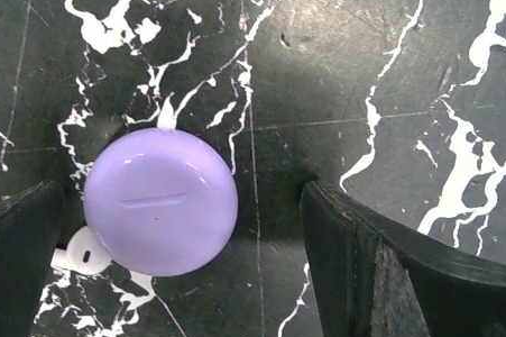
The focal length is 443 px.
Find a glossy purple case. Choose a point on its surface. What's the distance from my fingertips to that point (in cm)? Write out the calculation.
Where the fingertips would meet: at (181, 190), depth: about 14.9 cm
Glossy purple case: at (159, 201), depth: about 13.3 cm
Forward = object depth - fingertip depth = 13.3 - 14.9 = -1.6 cm
Right of the fingertips: about -0.5 cm
Down from the fingertips: about 0.2 cm
Straight-line distance = sqrt(forward^2 + right^2 + down^2) = sqrt((-1.6)^2 + (-0.5)^2 + 0.2^2) = 1.7 cm
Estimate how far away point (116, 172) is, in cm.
13.2
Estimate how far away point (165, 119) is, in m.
0.147
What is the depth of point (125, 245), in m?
0.139
